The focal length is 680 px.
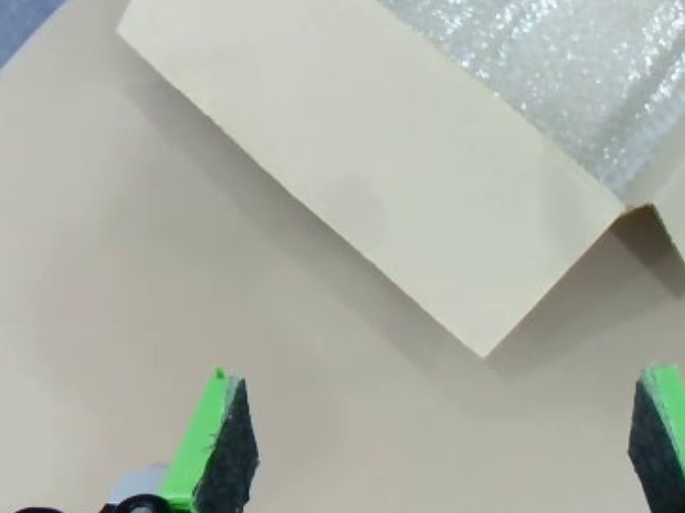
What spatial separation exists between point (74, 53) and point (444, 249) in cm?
32.3

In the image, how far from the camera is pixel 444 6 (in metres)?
0.466

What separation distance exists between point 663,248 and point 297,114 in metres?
0.270

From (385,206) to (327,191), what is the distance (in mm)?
39

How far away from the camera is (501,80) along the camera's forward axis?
456 millimetres

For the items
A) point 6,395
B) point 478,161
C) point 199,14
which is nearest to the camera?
point 478,161

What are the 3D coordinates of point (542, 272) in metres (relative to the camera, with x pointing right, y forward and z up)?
(0.114, 0.380, -0.010)

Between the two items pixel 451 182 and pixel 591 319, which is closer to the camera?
pixel 451 182

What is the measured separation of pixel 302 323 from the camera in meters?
0.457

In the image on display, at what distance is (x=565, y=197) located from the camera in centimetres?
36.2

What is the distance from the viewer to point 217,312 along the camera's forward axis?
46.1 centimetres

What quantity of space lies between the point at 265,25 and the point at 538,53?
0.640 feet

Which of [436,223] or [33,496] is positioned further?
[33,496]

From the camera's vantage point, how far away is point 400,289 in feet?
1.503

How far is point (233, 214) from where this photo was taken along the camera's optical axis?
468mm

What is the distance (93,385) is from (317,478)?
0.556 ft

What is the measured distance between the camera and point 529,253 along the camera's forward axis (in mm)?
380

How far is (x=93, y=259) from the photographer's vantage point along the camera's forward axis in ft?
1.545

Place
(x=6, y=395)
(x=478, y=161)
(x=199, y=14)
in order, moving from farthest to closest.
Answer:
(x=6, y=395), (x=199, y=14), (x=478, y=161)

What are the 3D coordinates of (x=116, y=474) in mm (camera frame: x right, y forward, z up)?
(-162, 453, -155)

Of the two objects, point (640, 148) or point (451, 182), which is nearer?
point (451, 182)

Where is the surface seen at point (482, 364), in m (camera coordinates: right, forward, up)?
(0.092, 0.447, -0.073)
